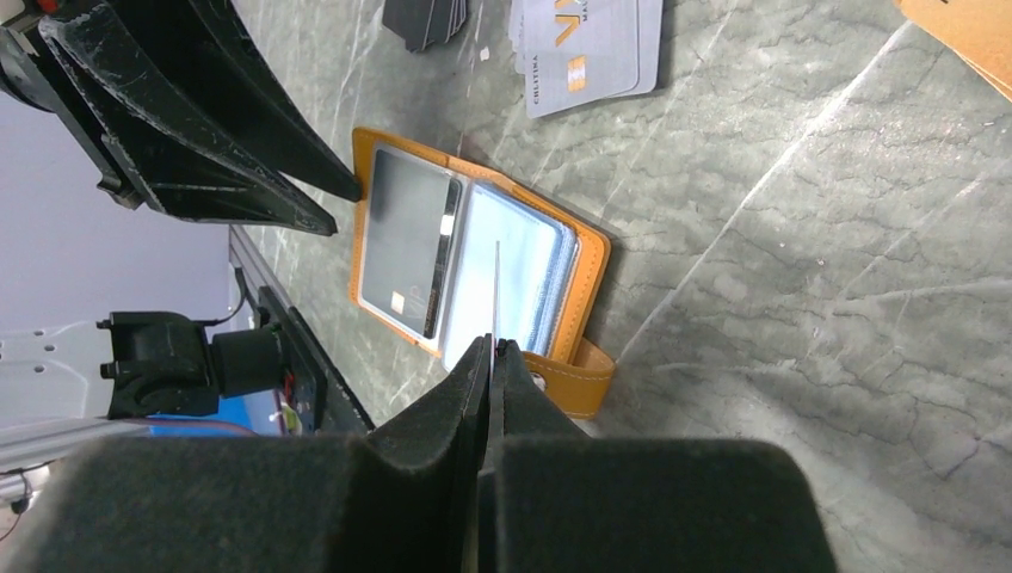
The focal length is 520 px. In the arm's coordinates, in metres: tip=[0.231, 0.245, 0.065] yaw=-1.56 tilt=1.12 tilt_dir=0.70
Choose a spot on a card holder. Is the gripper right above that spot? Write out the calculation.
Card holder: at (574, 367)
Where the gripper would land: (624, 327)
Error right in the picture ≈ -0.008 m
Error up in the picture ≈ -0.013 m
Picture right, in the arm's axes = (cos(yaw), sin(yaw)) = (cos(-1.56), sin(-1.56)) = (0.011, -1.000)
Picture up, in the arm's axes = (-sin(yaw), cos(yaw)) = (1.000, 0.011)
Move = error right × picture right + error up × picture up = -0.008 × (0.011, -1.000) + (-0.013) × (1.000, 0.011) = (-0.013, 0.008) m
New position = tip + move = (0.231, 0.245) + (-0.013, 0.008) = (0.218, 0.253) m
Distance to move = √((-0.013)² + 0.008²) = 0.015 m
Lined up (within 0.02 m)? 0.015 < 0.02, so yes
